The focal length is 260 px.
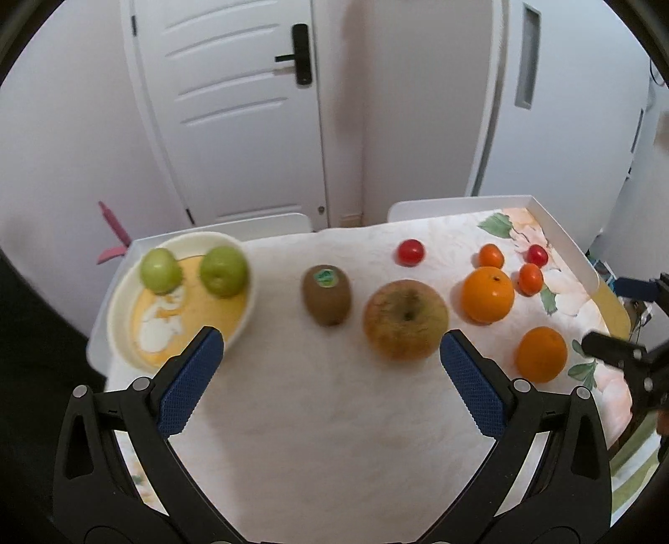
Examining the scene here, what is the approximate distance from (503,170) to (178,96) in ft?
3.850

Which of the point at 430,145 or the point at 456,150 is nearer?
the point at 456,150

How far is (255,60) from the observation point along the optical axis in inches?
30.09

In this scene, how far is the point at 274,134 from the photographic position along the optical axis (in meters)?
1.018

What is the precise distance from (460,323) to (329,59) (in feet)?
3.393

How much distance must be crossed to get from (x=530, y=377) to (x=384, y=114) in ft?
2.715

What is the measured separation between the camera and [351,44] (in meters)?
0.765

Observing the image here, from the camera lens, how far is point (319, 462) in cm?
15.4

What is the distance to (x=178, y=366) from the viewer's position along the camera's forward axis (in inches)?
2.82

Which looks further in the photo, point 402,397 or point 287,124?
point 287,124

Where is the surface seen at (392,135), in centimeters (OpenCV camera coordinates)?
(18.5, -37.4, 72.5)

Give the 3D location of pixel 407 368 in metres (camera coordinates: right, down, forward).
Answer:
(0.066, 0.100, 0.208)

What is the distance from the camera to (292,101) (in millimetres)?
921

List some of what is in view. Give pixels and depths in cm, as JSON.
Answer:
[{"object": "cream bowl", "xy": [126, 331], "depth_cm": 21.8}, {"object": "white door", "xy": [234, 109], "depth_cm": 90.1}, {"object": "kiwi", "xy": [326, 294], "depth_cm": 23.1}, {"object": "big yellow-brown apple", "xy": [404, 319], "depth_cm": 18.5}]

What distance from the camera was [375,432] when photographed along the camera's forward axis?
0.169 meters

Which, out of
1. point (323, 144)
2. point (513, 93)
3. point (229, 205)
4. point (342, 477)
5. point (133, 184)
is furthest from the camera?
point (229, 205)

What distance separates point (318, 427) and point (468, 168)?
43.6 cm

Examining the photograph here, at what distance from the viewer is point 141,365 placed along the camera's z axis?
0.613 ft
